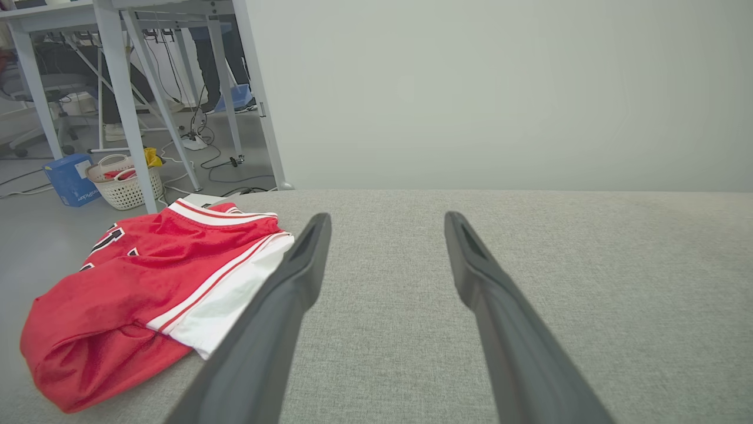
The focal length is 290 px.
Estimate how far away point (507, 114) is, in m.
0.595
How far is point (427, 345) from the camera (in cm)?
23.1
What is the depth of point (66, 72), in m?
1.657
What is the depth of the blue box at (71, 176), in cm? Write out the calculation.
Actual size ≈ 20.8 cm
Opposite edges: (64, 157), (81, 204)
Size in the image = √((81 − 64)² + (204 − 157)²) = 50 px
Distance from the camera = focal length × actual size ÷ size in the image = 290 × 20.8 ÷ 50 = 120.6 cm
